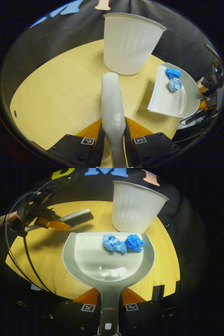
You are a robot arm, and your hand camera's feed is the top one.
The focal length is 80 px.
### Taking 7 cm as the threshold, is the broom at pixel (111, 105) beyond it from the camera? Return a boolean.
true

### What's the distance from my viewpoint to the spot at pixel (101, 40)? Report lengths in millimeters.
about 475 mm

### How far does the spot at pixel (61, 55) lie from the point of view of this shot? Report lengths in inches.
about 12.4 in

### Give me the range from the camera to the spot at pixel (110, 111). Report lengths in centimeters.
about 11.0 cm

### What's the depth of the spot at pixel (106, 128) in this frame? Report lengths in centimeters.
about 9.6 cm

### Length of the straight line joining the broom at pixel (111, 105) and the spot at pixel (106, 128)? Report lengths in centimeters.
about 4.6 cm

